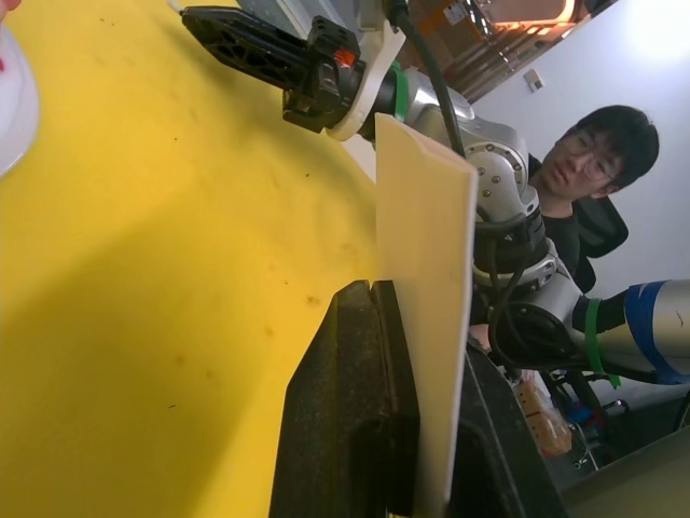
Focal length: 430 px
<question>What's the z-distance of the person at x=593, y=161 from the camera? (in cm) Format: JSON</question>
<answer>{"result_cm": 97.0}</answer>
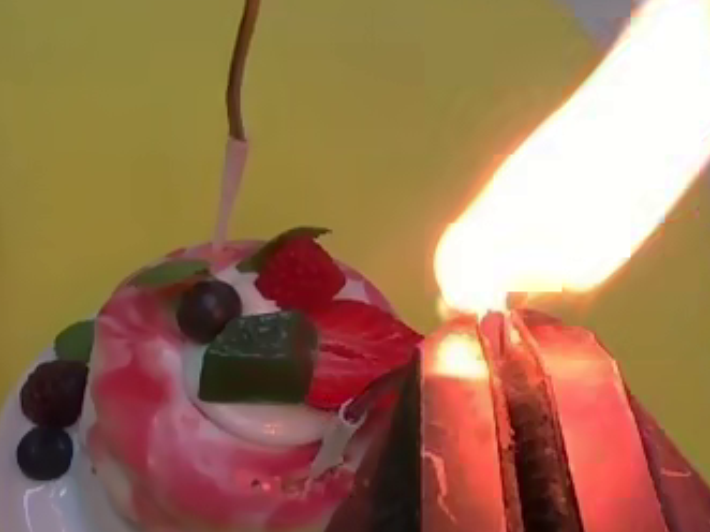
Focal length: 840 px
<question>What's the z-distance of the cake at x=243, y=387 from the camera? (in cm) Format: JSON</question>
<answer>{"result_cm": 19.6}</answer>
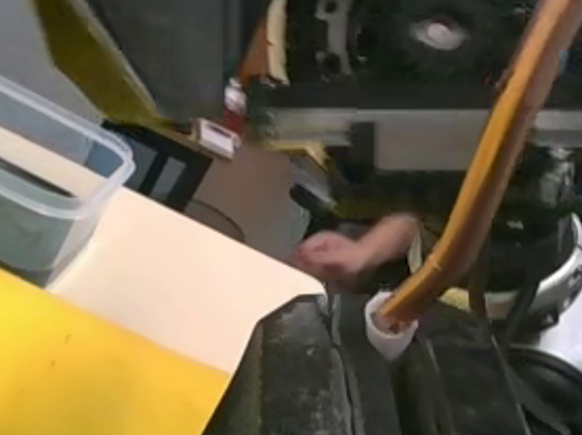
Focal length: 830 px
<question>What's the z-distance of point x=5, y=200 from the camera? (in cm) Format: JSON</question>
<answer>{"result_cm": 42.7}</answer>
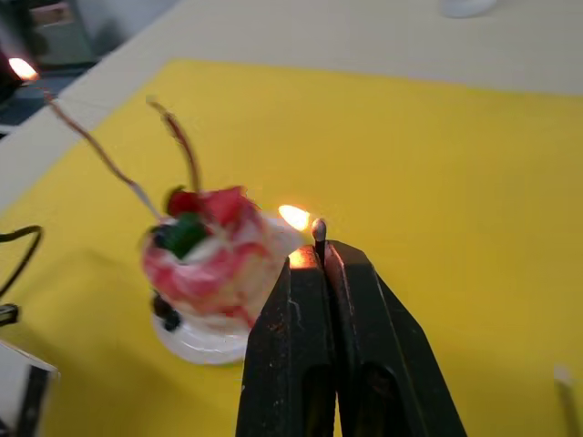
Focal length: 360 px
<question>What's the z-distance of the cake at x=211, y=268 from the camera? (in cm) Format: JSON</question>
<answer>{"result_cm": 19.0}</answer>
